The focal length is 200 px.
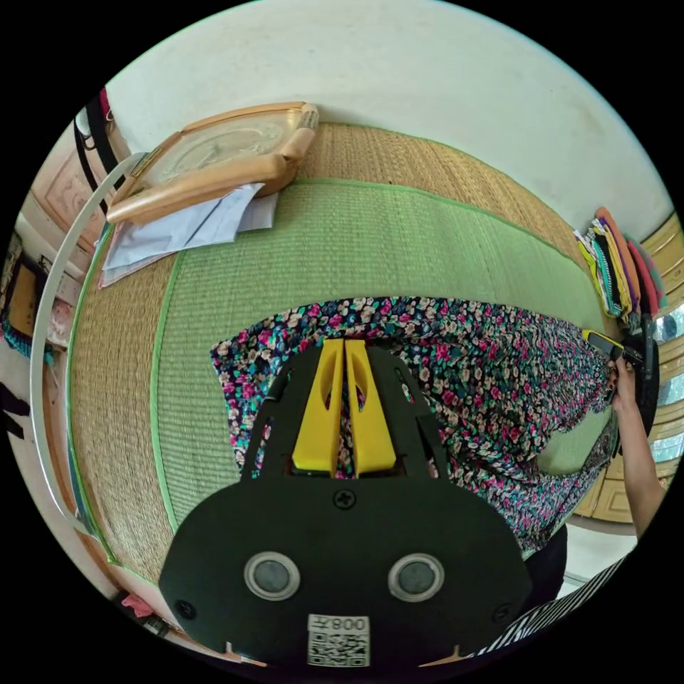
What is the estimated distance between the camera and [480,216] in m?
0.275

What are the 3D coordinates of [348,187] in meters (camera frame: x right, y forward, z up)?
(0.004, 0.243, 0.238)

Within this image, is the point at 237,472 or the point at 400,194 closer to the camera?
the point at 237,472

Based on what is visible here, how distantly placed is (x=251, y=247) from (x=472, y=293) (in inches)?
11.32

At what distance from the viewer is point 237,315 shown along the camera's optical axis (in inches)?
7.48

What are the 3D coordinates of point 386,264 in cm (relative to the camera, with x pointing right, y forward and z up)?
(4.9, 22.4, 9.9)

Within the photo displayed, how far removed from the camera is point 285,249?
0.211 meters

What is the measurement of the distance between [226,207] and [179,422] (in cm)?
24.8

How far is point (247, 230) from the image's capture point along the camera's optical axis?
0.685 ft

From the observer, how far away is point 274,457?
0.204 feet

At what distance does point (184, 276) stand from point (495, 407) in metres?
0.409

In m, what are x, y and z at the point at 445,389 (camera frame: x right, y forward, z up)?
(0.109, 0.201, -0.044)

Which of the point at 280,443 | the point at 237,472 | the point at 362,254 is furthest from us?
the point at 362,254

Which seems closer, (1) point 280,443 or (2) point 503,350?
(1) point 280,443

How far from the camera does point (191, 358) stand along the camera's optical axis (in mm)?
174

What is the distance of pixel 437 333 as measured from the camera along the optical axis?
192 mm

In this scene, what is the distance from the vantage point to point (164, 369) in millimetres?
167

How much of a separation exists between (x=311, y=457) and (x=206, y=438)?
0.551ft

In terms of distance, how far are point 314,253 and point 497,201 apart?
449mm

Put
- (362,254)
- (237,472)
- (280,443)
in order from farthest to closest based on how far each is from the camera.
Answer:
(362,254), (237,472), (280,443)

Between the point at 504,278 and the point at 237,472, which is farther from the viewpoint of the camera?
the point at 504,278

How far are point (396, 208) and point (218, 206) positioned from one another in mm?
242

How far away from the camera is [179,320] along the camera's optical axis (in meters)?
0.179
